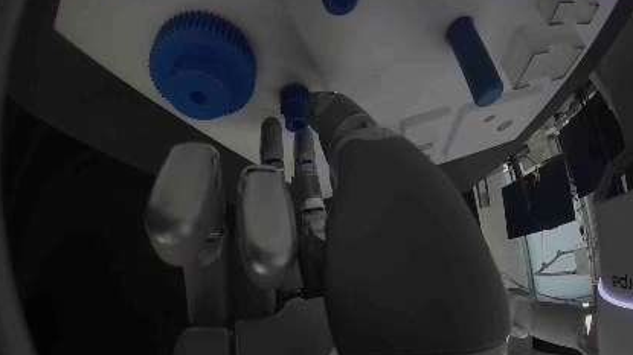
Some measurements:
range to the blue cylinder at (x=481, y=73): 7.9 centimetres
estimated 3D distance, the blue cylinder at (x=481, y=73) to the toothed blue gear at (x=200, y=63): 13.2 centimetres
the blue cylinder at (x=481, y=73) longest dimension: 3.9 centimetres
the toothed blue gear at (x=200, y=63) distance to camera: 7.8 centimetres
